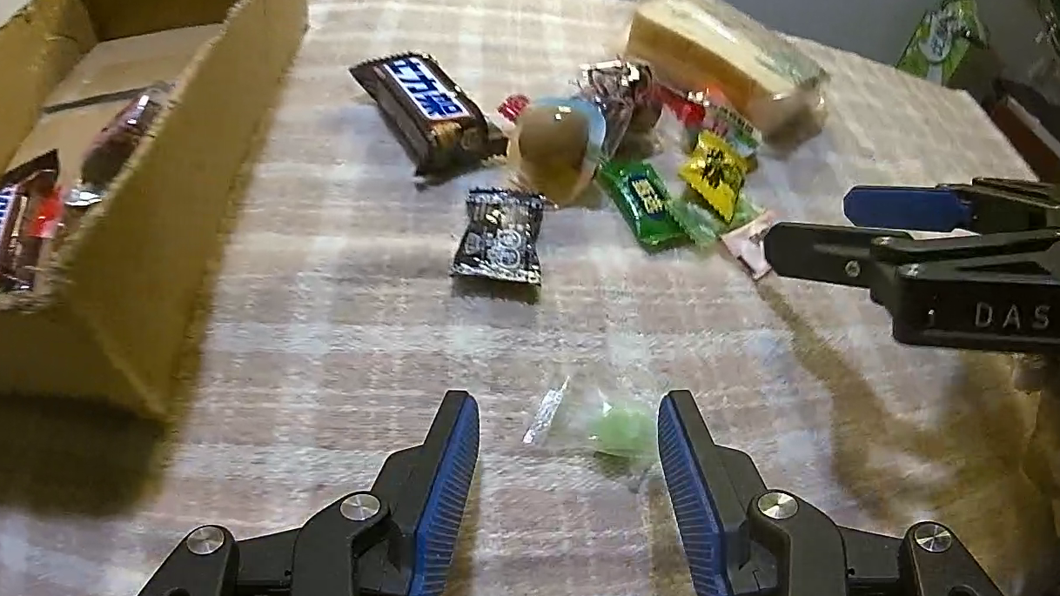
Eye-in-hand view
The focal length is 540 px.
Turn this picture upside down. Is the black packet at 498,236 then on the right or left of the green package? Right
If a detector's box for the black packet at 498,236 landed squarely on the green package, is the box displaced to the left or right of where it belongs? Right
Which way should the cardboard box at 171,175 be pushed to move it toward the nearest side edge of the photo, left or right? Left
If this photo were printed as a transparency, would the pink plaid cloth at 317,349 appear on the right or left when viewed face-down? Right
